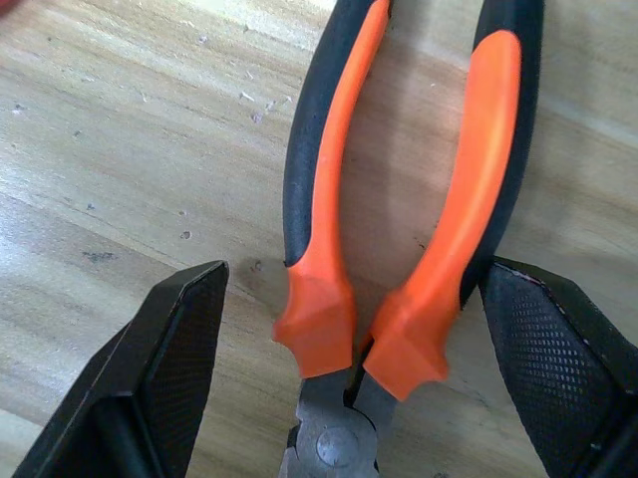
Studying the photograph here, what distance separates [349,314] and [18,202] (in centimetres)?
10.0

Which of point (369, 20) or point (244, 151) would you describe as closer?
point (369, 20)

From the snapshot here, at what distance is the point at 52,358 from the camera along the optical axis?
11.4 cm

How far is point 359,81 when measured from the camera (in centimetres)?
9.1

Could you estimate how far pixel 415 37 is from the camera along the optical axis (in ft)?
0.342

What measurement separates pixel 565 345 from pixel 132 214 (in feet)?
0.357

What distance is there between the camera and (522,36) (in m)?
0.089

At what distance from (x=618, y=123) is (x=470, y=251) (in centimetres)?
6.3

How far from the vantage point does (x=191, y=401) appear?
7.5 centimetres

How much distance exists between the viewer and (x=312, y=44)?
0.350 ft

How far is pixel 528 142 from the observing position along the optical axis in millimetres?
90

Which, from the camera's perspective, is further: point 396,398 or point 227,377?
point 227,377

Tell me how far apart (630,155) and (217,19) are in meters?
0.122

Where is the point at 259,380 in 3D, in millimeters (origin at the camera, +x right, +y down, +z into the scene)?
(-16, 42, 112)

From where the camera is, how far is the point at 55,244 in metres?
0.112

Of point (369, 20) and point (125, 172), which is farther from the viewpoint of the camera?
point (125, 172)

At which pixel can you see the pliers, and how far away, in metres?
[445,248], 0.089 metres

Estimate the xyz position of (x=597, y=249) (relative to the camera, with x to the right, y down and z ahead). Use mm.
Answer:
(81, 3, 109)
